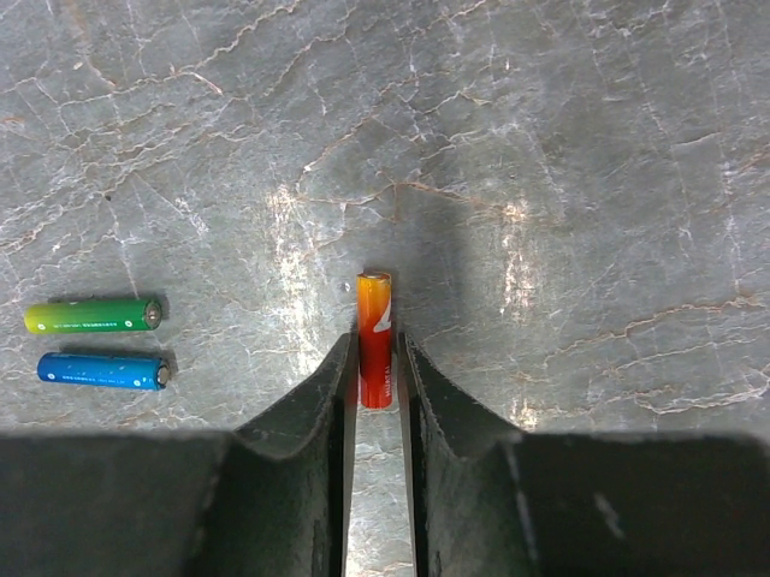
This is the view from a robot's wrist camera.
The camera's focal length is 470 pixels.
(1) How wide does the blue battery at pixel (100,370) measure? A rough figure will do.
Solution: ~10 millimeters.
(2) What is the length of the blue battery at pixel (100,370) at its widest or tallest, whichever is longer? A rough figure will do.
Solution: ~44 millimeters.
(3) Distance, the green battery at pixel (90,314) to the red-orange battery at pixel (374,340)? A rough figure will do.
Solution: ~92 millimeters.
(4) Where along the depth axis is the blue battery at pixel (100,370), counting from the camera? A rough figure will do.
Solution: ~155 millimeters.
